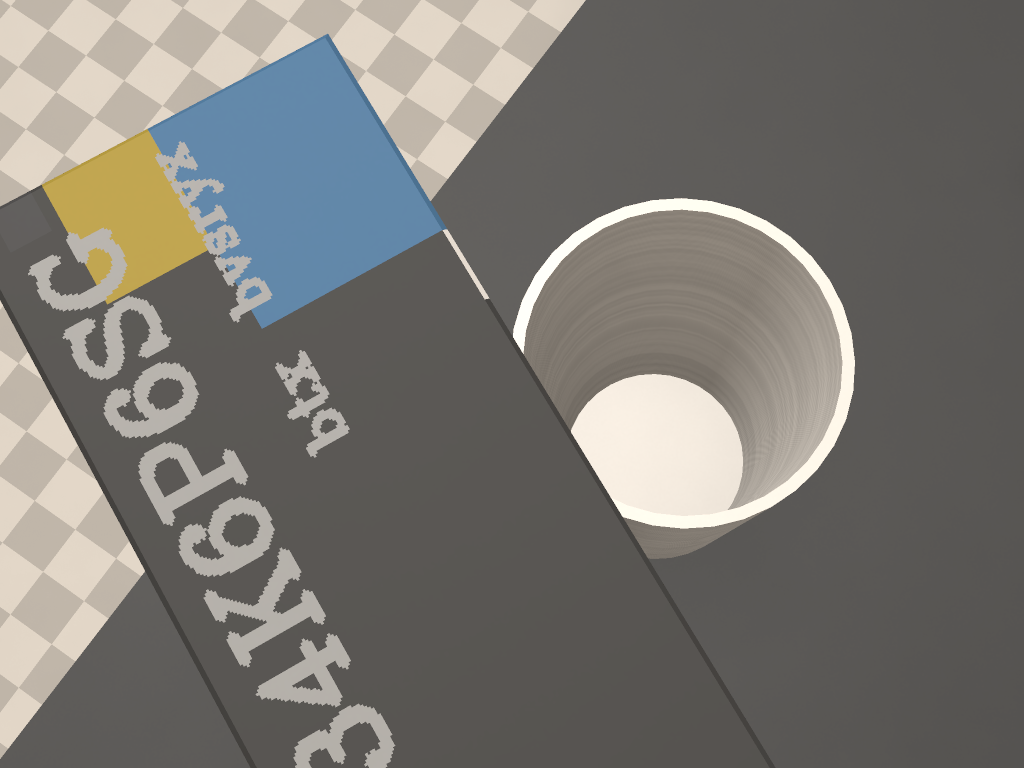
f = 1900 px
> What is the distance between the spot at <869, 431> and the cup at pixel <690, 364>, measured point to point? Tell me briefly.
roughly 0.059 m
> Please report the distance between the lens and the cup at pixel <690, 364>. Tell me briefly.
Depth: 0.551 m.
> Taking depth into account, what's the distance between the spot at <712, 462> and the spot at <813, 443>? Tell me briefly.
0.096 m or so.
> What is the distance between the camera and the spot at <813, 443>? Tell me briefly.
0.461 m or so.
> Next: the spot at <712, 462> or the spot at <231, 646>, which is closer to the camera? Answer in a sentence.
The spot at <231, 646> is the nearer one.
> Which is at less depth: the spot at <869, 431> or the spot at <655, 218>? Tell me briefly.
the spot at <655, 218>
